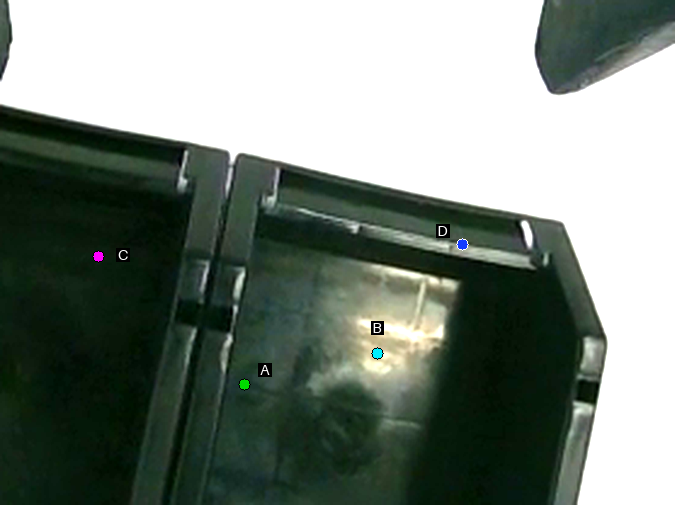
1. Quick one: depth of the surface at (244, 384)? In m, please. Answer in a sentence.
Along the camera's viewing axis, the surface at (244, 384) is 0.354 m out.
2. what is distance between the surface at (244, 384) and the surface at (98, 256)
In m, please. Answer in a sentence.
From the surface at (244, 384) to the surface at (98, 256) it is 0.072 m.
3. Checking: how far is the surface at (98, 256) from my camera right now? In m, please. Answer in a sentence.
From the viewpoint of this photo, the surface at (98, 256) is 0.347 m away.
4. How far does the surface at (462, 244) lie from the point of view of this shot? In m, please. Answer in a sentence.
Judging by eye, the surface at (462, 244) is 0.327 m from the camera.
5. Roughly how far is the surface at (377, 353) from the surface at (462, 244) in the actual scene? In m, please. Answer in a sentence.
Measured in 3D, the distance from the surface at (377, 353) to the surface at (462, 244) is 0.061 m.
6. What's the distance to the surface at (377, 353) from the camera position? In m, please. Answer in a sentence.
Seen from the camera, the surface at (377, 353) lies at a depth of 0.363 m.
